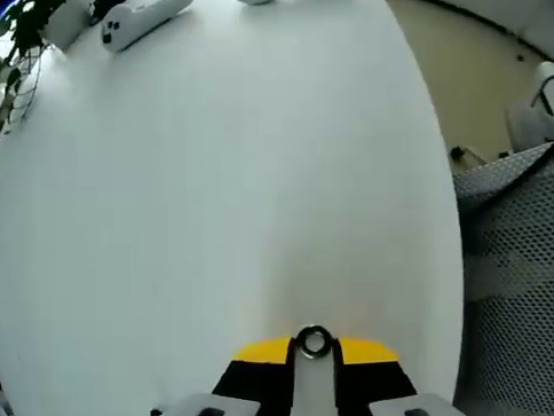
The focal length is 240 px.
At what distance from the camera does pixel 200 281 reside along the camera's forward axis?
0.435 feet

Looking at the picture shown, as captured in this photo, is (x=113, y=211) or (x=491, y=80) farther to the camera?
(x=491, y=80)

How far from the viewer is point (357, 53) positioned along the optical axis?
6.12 inches

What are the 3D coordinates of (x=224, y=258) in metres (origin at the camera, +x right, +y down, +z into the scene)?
(-0.030, 0.028, 0.133)

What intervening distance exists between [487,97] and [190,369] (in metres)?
1.70

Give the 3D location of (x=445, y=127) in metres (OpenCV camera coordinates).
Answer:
(0.795, -0.416, 0.923)

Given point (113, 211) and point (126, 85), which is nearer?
point (113, 211)

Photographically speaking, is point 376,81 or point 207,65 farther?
point 207,65

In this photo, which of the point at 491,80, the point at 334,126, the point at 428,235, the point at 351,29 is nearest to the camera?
the point at 428,235

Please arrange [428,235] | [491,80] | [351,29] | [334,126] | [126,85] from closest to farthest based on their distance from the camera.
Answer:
[428,235]
[334,126]
[351,29]
[126,85]
[491,80]

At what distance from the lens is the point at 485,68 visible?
0.97 meters

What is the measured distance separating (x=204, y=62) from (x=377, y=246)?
0.20 meters

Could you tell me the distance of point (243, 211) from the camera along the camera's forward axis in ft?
0.45

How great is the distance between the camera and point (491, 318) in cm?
9.7

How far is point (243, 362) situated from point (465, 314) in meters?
0.14

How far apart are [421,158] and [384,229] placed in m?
0.05

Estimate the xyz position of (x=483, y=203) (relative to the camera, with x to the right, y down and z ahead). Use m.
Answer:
(0.128, -0.007, 0.111)

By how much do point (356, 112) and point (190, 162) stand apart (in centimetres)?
11.2

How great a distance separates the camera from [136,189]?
0.509 ft

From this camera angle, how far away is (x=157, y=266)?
13.9 cm

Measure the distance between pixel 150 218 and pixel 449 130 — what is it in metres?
1.25

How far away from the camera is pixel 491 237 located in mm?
108

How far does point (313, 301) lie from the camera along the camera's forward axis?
0.12 m
